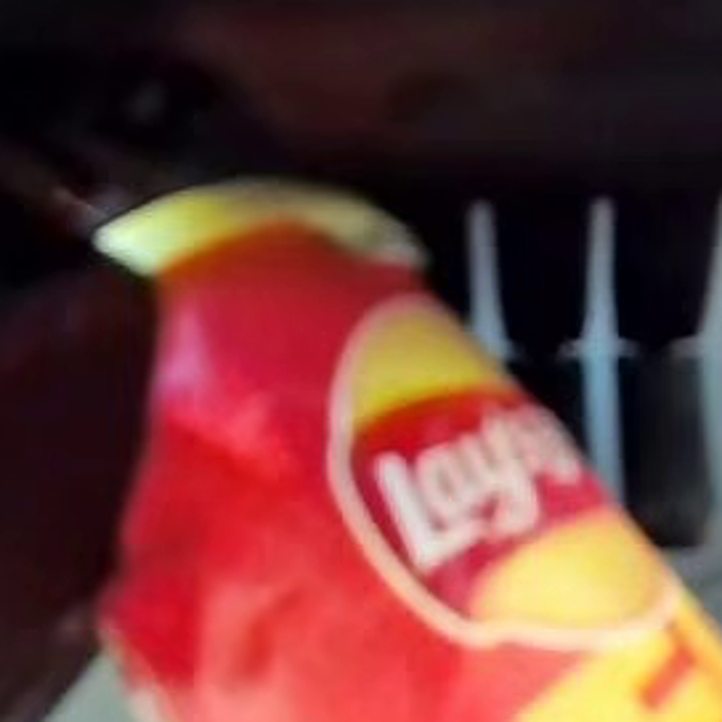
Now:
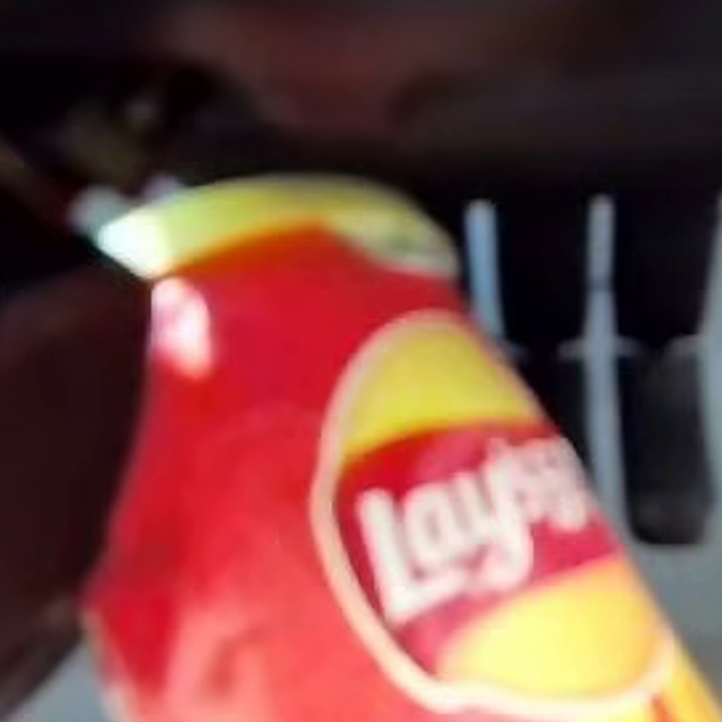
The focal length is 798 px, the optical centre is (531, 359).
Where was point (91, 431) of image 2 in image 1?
on the gripper
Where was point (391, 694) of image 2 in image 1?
moved
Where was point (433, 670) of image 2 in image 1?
moved
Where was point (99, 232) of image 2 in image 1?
moved
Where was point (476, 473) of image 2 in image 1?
moved
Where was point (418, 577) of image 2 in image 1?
moved
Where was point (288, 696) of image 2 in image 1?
moved
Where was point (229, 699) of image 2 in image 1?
moved
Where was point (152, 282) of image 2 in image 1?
moved
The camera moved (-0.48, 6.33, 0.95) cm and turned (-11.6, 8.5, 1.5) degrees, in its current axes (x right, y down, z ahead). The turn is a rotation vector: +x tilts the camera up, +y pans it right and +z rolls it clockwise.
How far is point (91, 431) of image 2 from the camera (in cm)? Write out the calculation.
Same point in image 1: it moves with the camera, so can't triangulate
Depth ≈ 6.8 cm
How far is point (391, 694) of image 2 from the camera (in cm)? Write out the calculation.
Same point in image 1: it moved, so can't triangulate
Depth ≈ 6.5 cm
